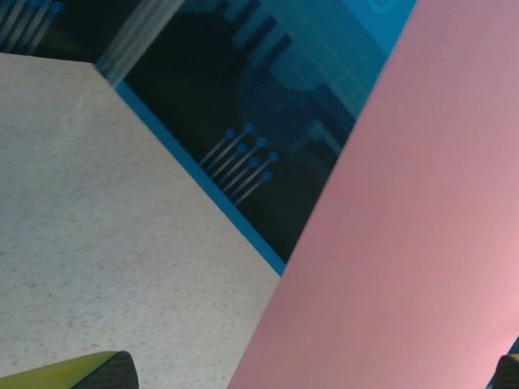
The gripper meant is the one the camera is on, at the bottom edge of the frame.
The lateral offset of the pink paper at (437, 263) from the gripper fingertips is 4 cm right.
Along the tool axis, the pink paper sits beyond the tool tip by 4 cm.
